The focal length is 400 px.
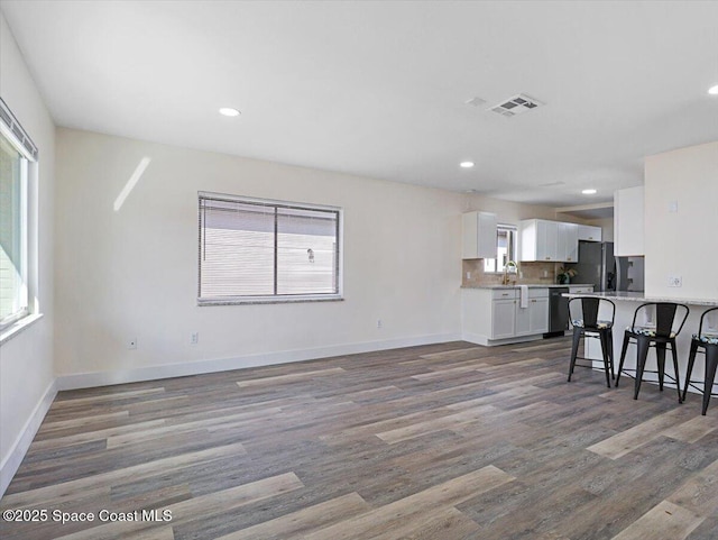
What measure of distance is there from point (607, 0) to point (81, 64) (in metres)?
3.07

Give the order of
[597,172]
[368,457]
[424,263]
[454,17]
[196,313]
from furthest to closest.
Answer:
[424,263], [597,172], [196,313], [368,457], [454,17]

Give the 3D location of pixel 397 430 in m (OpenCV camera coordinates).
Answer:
(0.29, 1.19, 2.96)

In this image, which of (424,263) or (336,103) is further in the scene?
(424,263)

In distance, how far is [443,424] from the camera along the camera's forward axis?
3.06 m

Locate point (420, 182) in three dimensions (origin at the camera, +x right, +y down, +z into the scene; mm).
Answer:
(916, -1312, 5980)

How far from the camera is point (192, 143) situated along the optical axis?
420cm

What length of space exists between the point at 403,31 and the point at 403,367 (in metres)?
3.63

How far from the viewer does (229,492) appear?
213cm

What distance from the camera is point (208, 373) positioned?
4.46m

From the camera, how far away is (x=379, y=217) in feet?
19.1

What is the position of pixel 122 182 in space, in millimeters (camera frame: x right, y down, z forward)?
(-2400, -889, 4055)

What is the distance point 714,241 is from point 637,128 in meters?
1.43

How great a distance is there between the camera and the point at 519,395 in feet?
12.4

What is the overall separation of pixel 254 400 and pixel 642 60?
3.82m

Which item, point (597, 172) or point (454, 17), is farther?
point (597, 172)

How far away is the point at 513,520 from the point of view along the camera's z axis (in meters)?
1.89

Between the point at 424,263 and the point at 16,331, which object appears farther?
the point at 424,263

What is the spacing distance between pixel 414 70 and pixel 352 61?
416 millimetres

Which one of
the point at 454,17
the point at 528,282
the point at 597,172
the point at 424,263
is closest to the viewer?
the point at 454,17

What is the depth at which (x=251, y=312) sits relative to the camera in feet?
15.7

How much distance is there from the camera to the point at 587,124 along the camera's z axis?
3535mm

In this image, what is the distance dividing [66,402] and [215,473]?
6.80 ft
